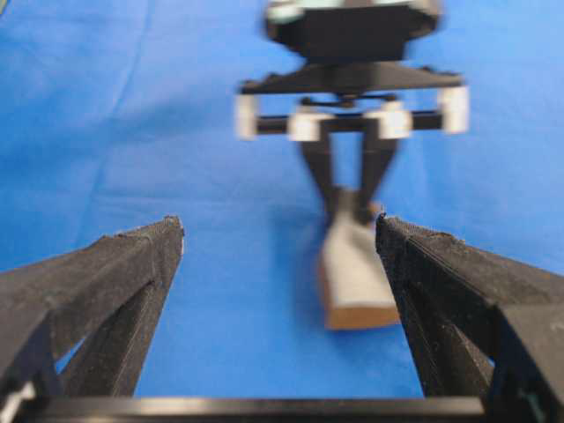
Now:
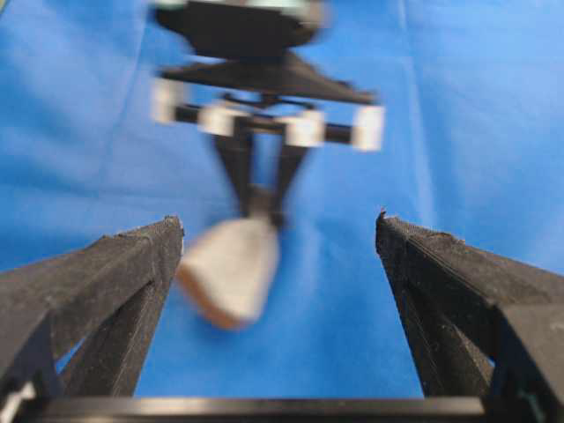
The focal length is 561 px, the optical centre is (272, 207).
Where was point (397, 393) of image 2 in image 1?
[396, 393]
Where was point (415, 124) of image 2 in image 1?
hidden
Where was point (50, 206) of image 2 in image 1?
[50, 208]
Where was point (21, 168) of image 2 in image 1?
[21, 170]
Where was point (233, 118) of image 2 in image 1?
moved
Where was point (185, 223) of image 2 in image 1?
[184, 224]
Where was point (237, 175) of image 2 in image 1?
moved
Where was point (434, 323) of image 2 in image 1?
on the gripper
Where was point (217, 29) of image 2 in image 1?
moved
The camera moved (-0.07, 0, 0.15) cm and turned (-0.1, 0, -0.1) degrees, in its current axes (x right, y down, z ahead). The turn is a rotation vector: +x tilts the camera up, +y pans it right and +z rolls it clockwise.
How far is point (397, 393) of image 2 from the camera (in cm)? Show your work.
Match in image 1: (396, 393)
Lens distortion: small
Corrected for the turn = (396, 393) rotated by (0.1, 0, 0.1) degrees = (396, 392)
Shift in x = 396 - 397 = -1 px, too small to triangulate
Depth by eye ≈ 34.1 cm
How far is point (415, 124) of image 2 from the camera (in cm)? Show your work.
Match in image 1: hidden, so can't triangulate
Depth by eye ≈ 46.5 cm
